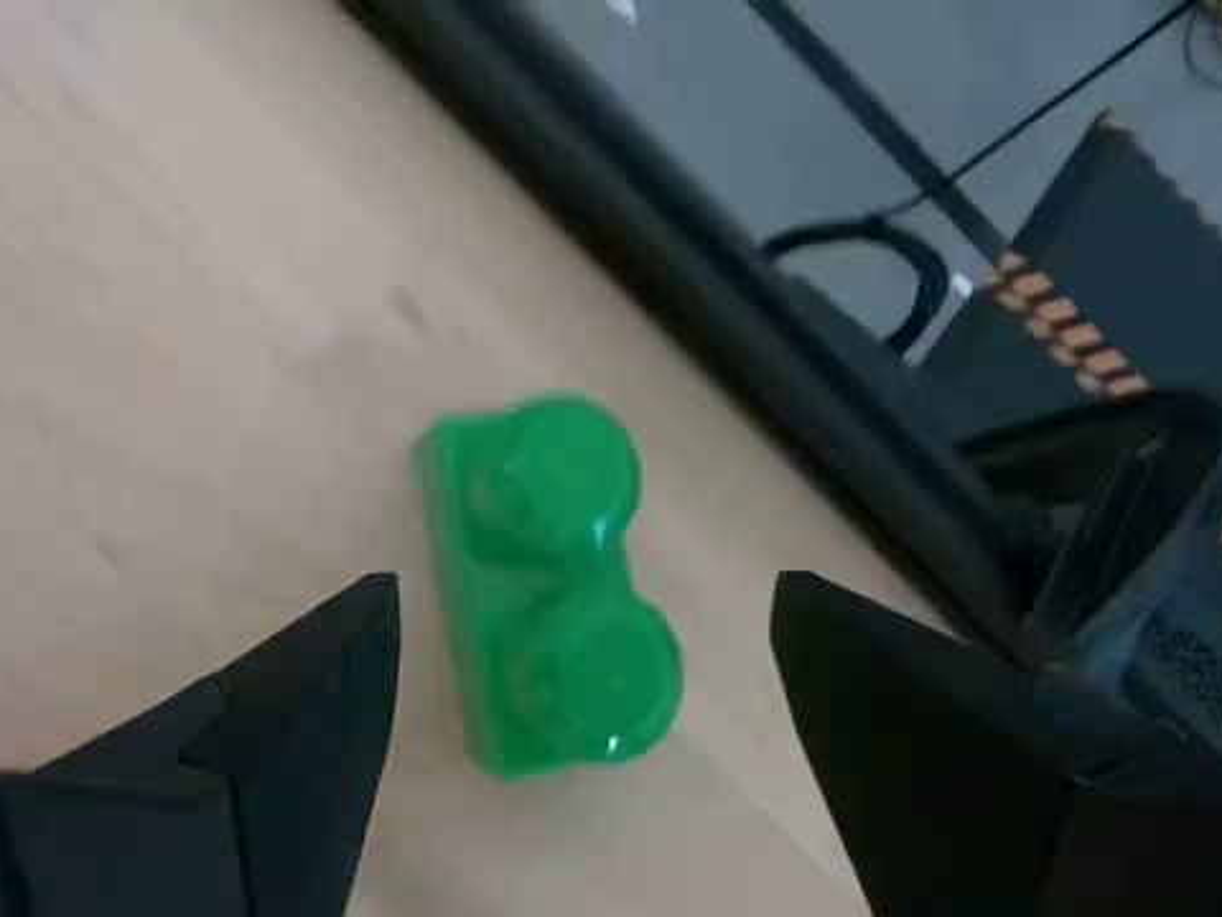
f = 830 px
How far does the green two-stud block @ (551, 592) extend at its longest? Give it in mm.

It's about 51 mm long.

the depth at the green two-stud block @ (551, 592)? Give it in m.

0.123 m from the camera.

